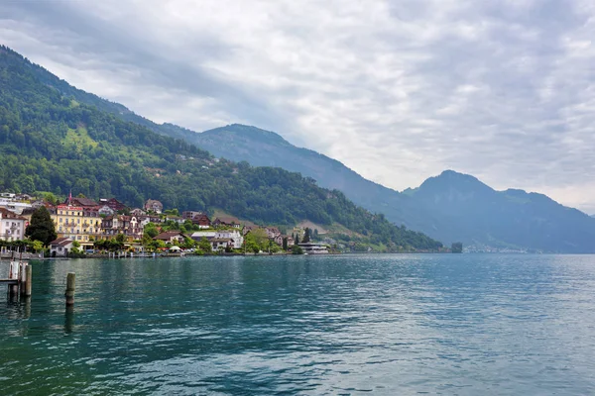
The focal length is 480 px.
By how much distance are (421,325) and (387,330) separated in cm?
424

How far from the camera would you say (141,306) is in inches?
1957

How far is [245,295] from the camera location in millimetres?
62250

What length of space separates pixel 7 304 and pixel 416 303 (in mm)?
44730

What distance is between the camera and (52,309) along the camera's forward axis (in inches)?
1823

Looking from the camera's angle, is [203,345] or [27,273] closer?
[203,345]

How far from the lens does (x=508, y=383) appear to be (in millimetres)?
25453

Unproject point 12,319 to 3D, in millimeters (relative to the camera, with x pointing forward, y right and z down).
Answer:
(40781, -24196, 10310)

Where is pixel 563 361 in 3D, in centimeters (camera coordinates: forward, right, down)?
(3025, 1676, 1033)

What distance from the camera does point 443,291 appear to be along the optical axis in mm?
73375

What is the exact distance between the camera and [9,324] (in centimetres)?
3844

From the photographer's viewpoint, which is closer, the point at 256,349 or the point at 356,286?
the point at 256,349

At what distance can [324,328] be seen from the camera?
3997 centimetres

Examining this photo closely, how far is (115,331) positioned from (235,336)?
30.2 ft

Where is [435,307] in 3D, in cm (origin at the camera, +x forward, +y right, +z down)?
(5378, 1548, 1226)

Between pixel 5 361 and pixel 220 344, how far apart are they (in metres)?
12.7

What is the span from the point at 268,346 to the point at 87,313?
2096 centimetres

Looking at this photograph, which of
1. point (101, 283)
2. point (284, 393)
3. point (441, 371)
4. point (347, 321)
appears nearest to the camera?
point (284, 393)

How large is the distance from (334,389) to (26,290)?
4237 cm

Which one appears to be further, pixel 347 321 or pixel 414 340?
pixel 347 321

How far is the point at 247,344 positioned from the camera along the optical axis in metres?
33.4

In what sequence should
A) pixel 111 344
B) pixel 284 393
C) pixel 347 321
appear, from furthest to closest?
pixel 347 321 > pixel 111 344 > pixel 284 393

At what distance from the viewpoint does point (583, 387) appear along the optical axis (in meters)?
25.1
